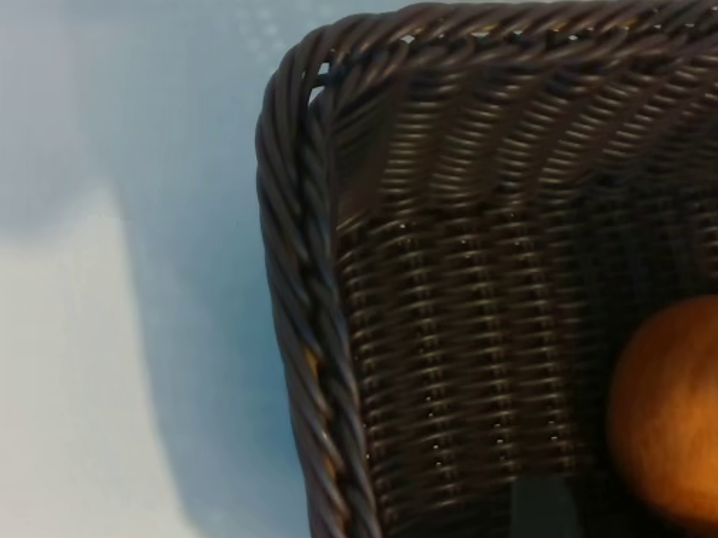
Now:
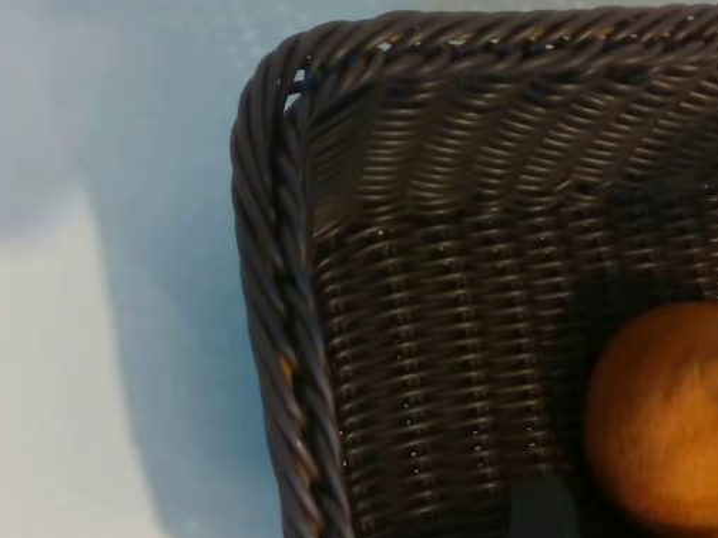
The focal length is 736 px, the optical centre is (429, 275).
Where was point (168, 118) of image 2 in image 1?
[190, 113]
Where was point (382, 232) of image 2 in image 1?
[404, 225]
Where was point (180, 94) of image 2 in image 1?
[201, 89]
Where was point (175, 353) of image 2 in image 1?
[198, 347]
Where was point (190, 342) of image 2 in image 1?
[212, 336]
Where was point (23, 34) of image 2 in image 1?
[46, 31]
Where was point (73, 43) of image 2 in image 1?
[95, 39]
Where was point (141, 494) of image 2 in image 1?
[166, 487]
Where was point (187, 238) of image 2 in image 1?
[209, 232]
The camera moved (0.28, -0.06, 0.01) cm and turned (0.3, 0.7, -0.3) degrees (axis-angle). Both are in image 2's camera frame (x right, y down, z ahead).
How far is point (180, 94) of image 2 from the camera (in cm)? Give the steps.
In image 1: (201, 89)
Lens distortion: small
Corrected for the turn = (201, 89) rotated by (-0.3, -0.7, 0.3) degrees = (192, 91)
Shift in x = 192 - 180 = 12 px
Pixels from centre = 192 - 429 = -237 px
Depth = (focal length * move right - pixels from centre * move ahead) / shift = (736 * 0.28 - (-237) * 0.01) / 12 = (206.08 - (-2.37)) / 12 = 208.45 / 12 = 17.4 cm
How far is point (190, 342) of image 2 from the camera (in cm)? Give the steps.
In image 1: (212, 336)
Lens distortion: small
Corrected for the turn = (212, 336) rotated by (-0.3, -0.7, 0.3) degrees = (202, 339)
Shift in x = 202 - 190 = 12 px
Pixels from centre = 202 - 429 = -227 px
Depth = (focal length * move right - pixels from centre * move ahead) / shift = (736 * 0.28 - (-227) * 0.01) / 12 = (206.08 - (-2.27)) / 12 = 208.35 / 12 = 17.4 cm
